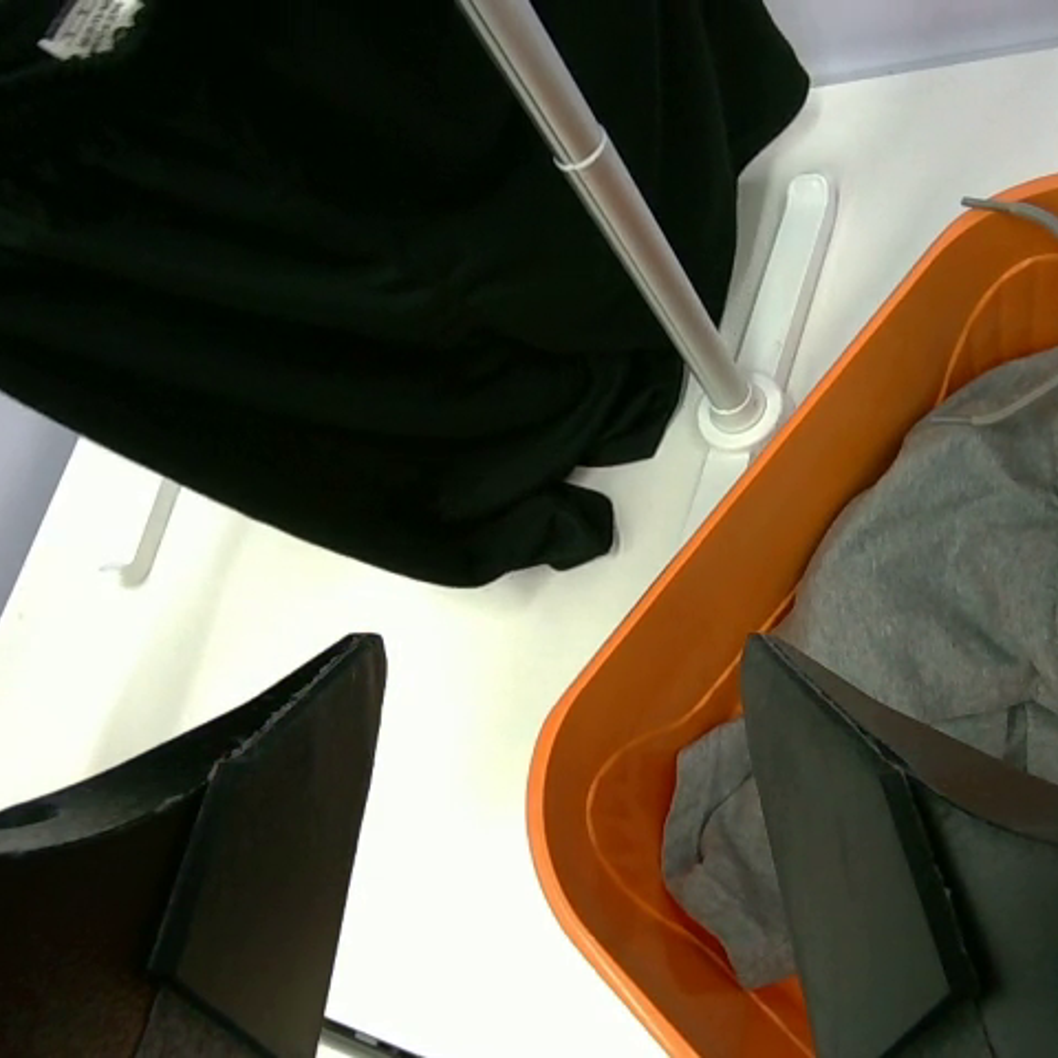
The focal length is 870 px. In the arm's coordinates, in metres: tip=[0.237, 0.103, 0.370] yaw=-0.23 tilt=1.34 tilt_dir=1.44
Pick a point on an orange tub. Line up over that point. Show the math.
Orange tub: pixel (997, 292)
Spot straight below the gripper: (847, 847)
Offset right in the image ≈ 0.118 m
Offset up in the image ≈ 0.227 m
Image right, in the arm's axes = (cos(yaw), sin(yaw)) = (cos(-0.23), sin(-0.23)) = (0.974, -0.228)
Image up, in the arm's axes = (-sin(yaw), cos(yaw)) = (0.228, 0.974)
Move = offset right × image right + offset up × image up = 0.118 × (0.974, -0.228) + 0.227 × (0.228, 0.974) = (0.167, 0.194) m
Target = tip + move = (0.237, 0.103) + (0.167, 0.194) = (0.404, 0.297) m
Distance to move = √(0.167² + 0.194²) = 0.256 m
Lined up before moving (within 0.02 m)? 0.256 ≥ 0.02, so no
